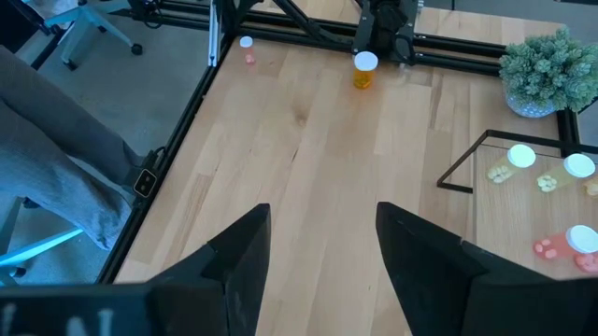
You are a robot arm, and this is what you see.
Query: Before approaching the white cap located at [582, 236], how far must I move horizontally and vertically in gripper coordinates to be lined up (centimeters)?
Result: 27.2 to the right, 11.3 down
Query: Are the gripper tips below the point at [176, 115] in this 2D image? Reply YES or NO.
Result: YES
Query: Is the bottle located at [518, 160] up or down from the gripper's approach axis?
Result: down
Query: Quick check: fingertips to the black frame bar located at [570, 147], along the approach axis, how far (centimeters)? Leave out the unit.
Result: 25.3
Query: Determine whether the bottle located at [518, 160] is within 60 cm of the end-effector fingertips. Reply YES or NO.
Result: YES
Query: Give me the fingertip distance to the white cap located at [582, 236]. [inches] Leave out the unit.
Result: 13.1
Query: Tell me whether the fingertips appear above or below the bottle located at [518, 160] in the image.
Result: below
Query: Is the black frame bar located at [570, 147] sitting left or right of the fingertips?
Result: right
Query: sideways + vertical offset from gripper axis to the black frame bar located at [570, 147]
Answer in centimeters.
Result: 32.5 to the right, 5.2 down
